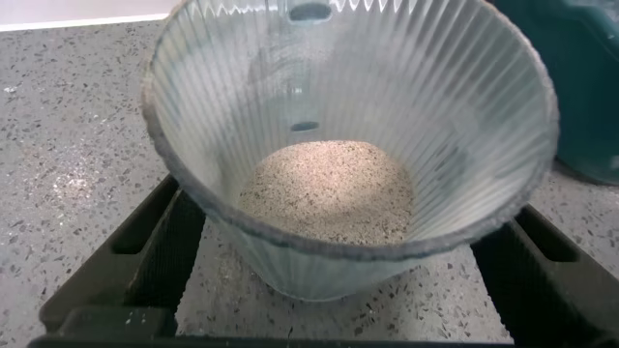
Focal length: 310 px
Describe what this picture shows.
A translucent cup with pale, grainy-looking speckles visible at its bottom stands on a speckled grey surface between two black gripper jaws, with part of a dark teal object at the upper right.

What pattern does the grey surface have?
It is covered in small dark and light speckles.

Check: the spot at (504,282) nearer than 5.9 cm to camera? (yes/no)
No

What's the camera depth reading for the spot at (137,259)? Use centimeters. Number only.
7.2

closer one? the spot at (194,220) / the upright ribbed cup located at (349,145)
spot at (194,220)

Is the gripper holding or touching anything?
The gripper's black jaws are on either side of a translucent cup, but it isn't clear whether they are touching it.

